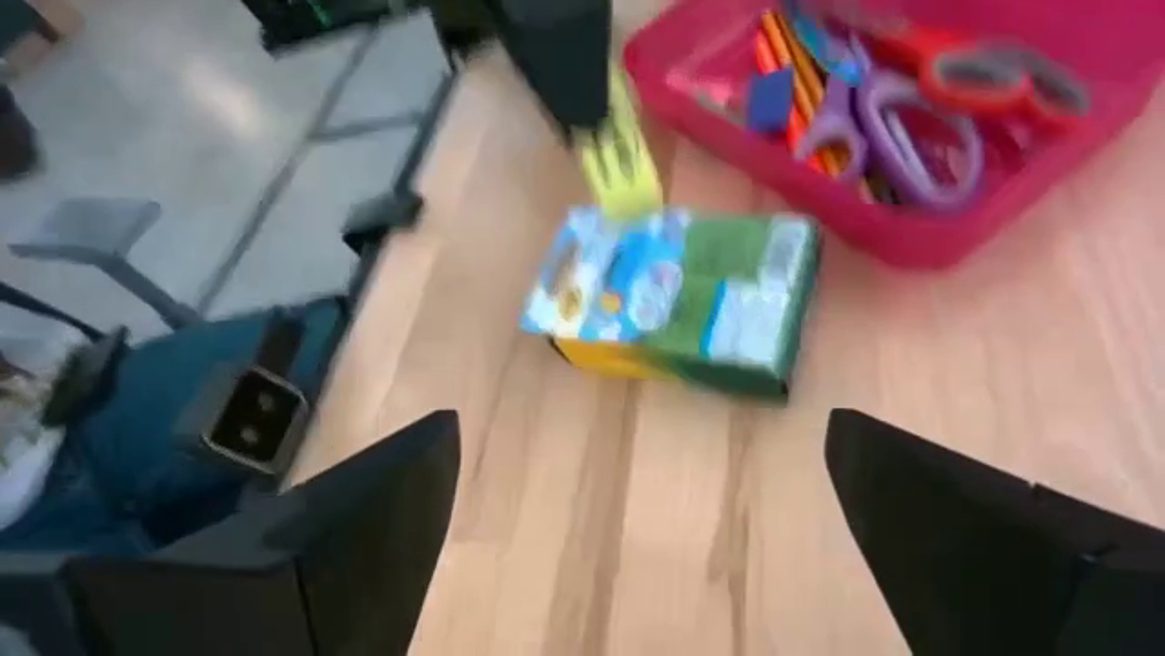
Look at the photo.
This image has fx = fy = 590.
how long the crayon box seen at (674, 301) in real life
about 11.8 cm

